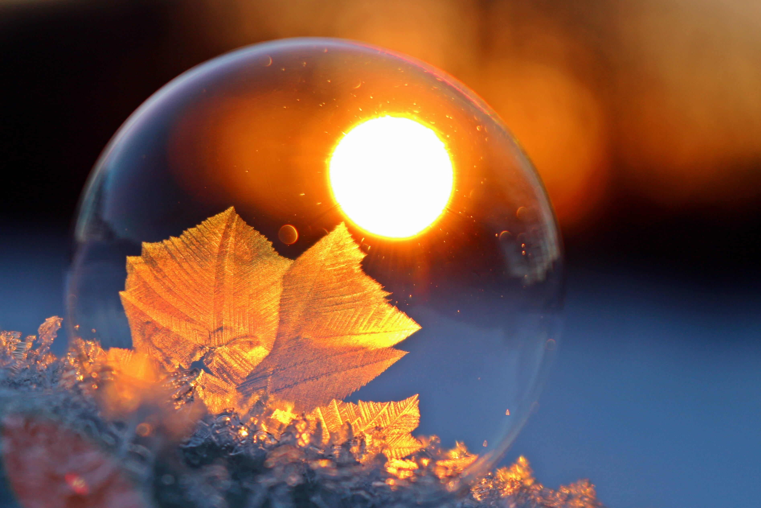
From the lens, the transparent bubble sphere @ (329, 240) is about 5.1 cm away.
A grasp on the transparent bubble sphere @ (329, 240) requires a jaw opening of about 4.3 cm.
